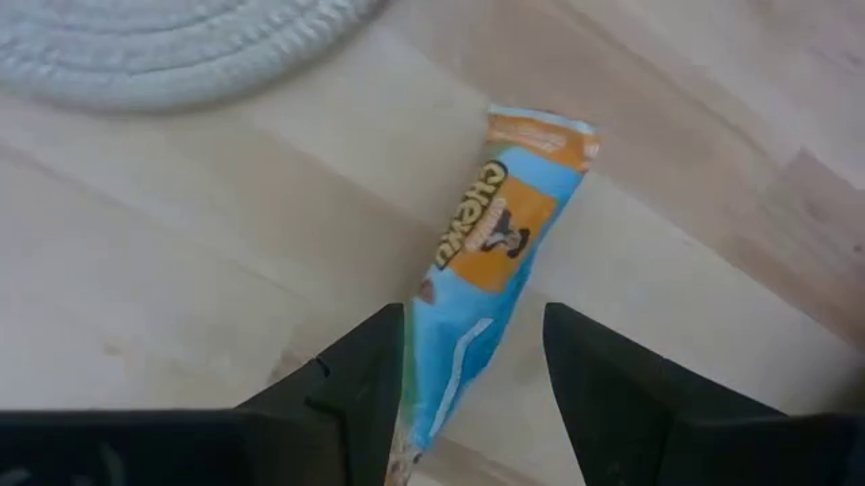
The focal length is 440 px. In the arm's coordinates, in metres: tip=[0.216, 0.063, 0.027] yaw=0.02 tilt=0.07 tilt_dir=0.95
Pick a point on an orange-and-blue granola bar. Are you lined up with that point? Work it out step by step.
Orange-and-blue granola bar: at (500, 257)
Where the gripper would land: (469, 297)
Offset right in the image ~ 0.008 m
Offset up in the image ~ 0.012 m
Image right, in the arm's axes = (cos(yaw), sin(yaw)) = (cos(0.02), sin(0.02)) = (1.000, 0.020)
Image up, in the arm's axes = (-sin(yaw), cos(yaw)) = (-0.020, 1.000)
Move = offset right * image right + offset up * image up = 0.008 * (1.000, 0.020) + 0.012 * (-0.020, 1.000) = (0.008, 0.012) m
Target = tip + move = (0.216, 0.063) + (0.008, 0.012) = (0.224, 0.075) m
Distance to move = sqrt(0.008**2 + 0.012**2) = 0.014 m
Lined up (within 0.02 m)? 0.014 < 0.02, so yes
